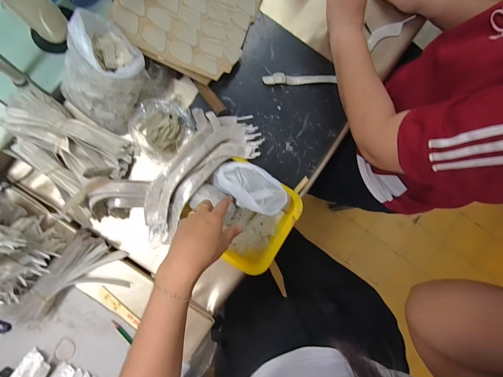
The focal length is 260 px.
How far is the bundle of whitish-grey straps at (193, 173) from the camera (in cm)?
50.9
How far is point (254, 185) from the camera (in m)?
0.45
